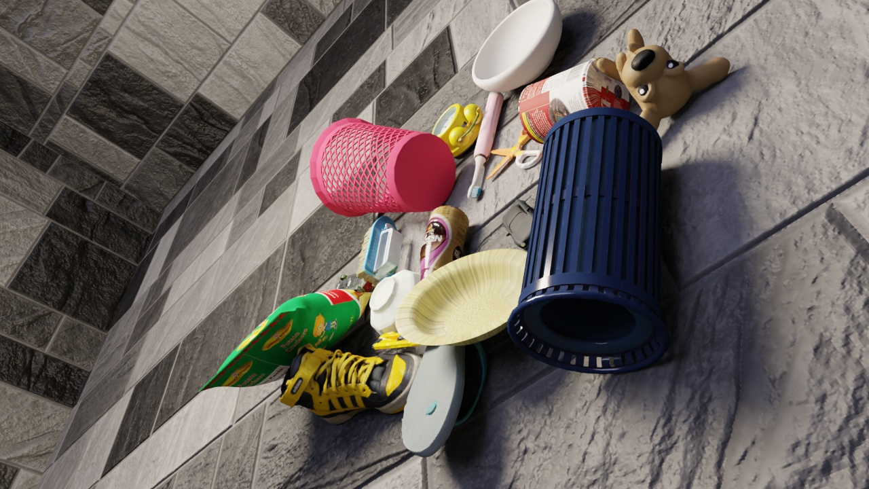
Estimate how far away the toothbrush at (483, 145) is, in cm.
100.9
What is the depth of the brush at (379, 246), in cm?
105.1
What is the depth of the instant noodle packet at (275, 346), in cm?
96.3
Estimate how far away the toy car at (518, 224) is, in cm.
79.7
